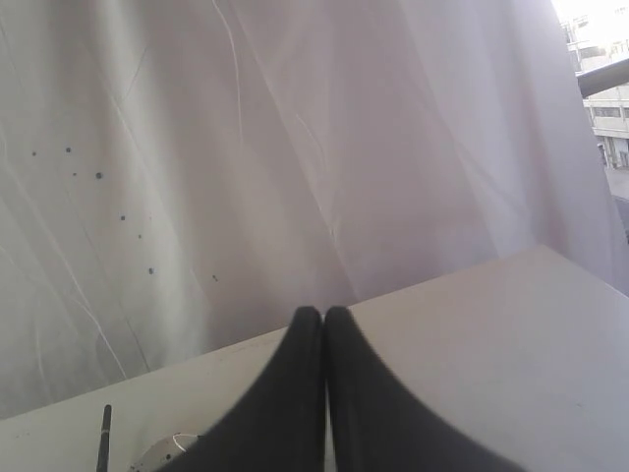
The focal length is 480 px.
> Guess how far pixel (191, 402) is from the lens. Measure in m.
0.649 m.
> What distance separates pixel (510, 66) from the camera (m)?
0.728 m.
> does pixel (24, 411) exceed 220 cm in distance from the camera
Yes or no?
No.
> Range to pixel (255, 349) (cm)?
73.2 cm.
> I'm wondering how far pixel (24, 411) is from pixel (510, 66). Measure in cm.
106.6 cm.
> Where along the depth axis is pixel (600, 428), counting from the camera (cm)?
37.3 cm.
